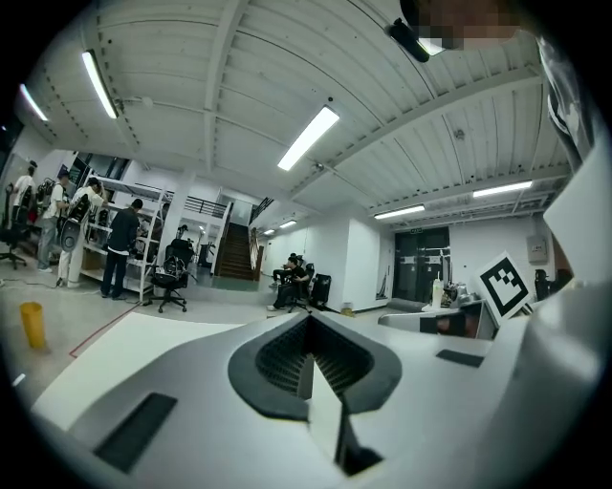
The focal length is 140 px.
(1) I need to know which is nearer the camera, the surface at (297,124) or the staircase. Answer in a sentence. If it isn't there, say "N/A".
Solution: The surface at (297,124) sits closer.
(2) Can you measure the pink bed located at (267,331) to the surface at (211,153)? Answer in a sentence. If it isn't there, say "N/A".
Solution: N/A
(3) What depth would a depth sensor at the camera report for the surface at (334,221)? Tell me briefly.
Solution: Approximately 3.82 m.
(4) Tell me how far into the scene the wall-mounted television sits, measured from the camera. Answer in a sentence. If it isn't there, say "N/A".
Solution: N/A
